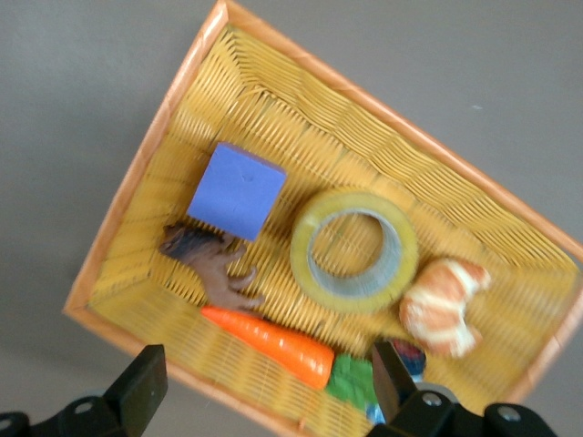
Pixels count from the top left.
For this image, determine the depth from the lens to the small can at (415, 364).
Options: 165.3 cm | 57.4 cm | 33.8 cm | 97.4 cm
33.8 cm
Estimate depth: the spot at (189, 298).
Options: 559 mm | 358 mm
358 mm
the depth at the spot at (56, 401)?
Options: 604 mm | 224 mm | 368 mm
368 mm
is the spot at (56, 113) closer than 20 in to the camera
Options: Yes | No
Yes
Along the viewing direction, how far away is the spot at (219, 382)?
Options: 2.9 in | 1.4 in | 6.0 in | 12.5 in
12.5 in
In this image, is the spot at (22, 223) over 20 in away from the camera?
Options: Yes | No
No
